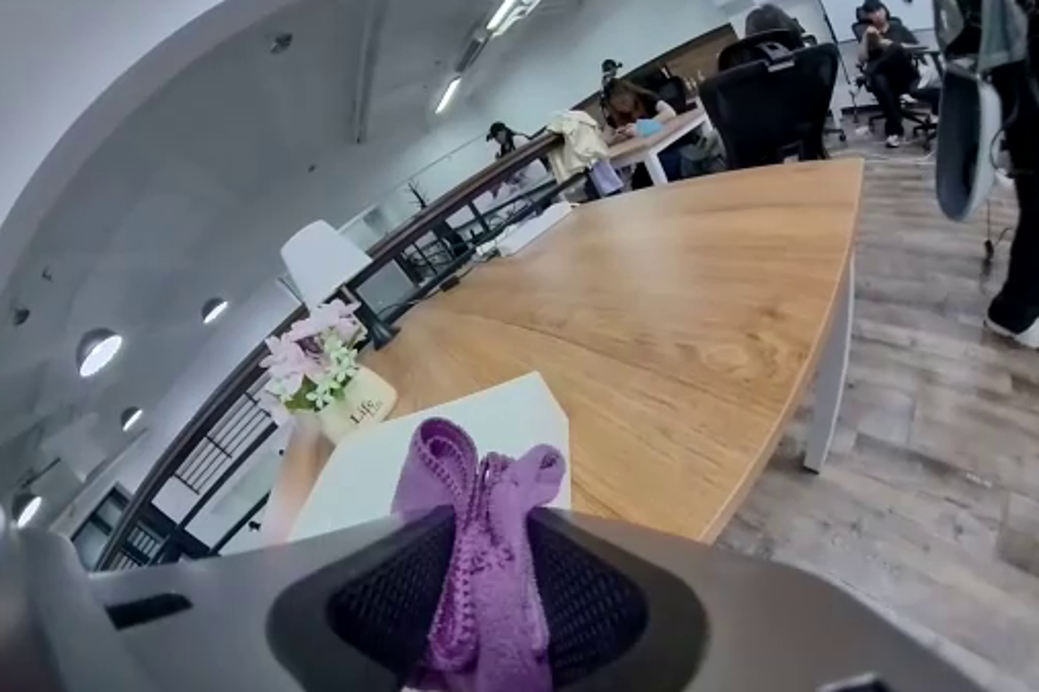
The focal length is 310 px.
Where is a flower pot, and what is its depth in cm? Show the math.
Pixel: (366, 403)
Endpoints: (329, 438), (384, 380)
Size in pixels = sqrt((384 - 329)^2 + (438 - 380)^2) = 80 px
Actual size ≈ 12.1 cm
Distance from the camera = focal length * actual size / size in pixels = 310 * 12.1 / 80 = 46.9 cm
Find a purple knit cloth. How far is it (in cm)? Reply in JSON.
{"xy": [489, 635], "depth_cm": 8.6}
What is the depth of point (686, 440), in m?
0.172
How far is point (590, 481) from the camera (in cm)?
19.2
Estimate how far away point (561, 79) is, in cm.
384.0
